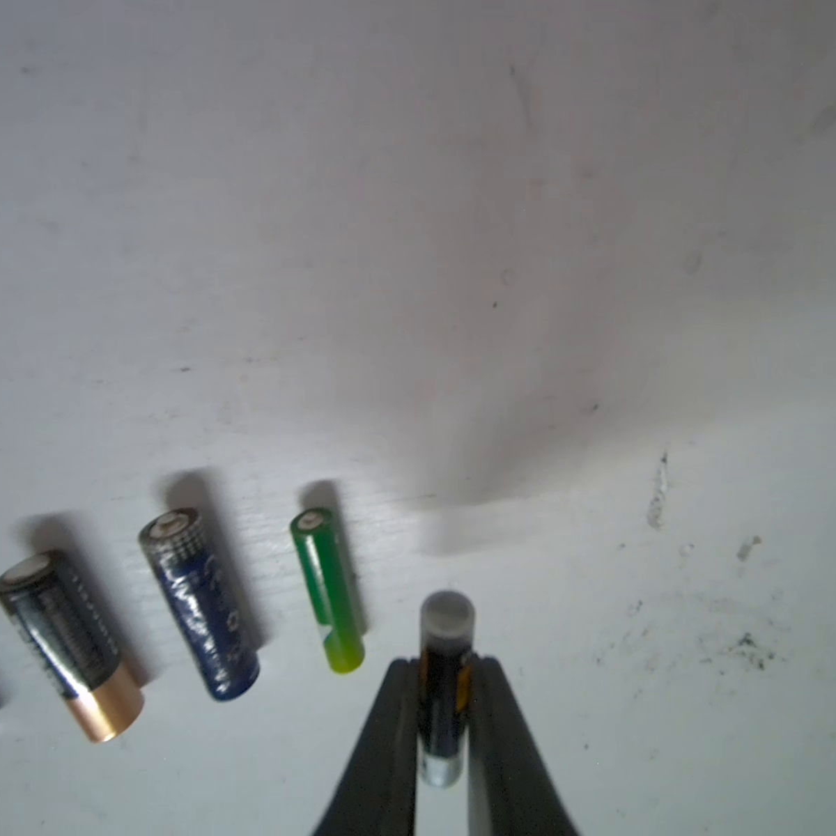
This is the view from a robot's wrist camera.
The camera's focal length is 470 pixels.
(1) To reach the dark battery at pixel [444, 680], how far do I go left or right, up or down, forward or back? Use centimeters.
Solution: Right: 0.1 centimeters, up: 1.0 centimeters, back: 0.7 centimeters
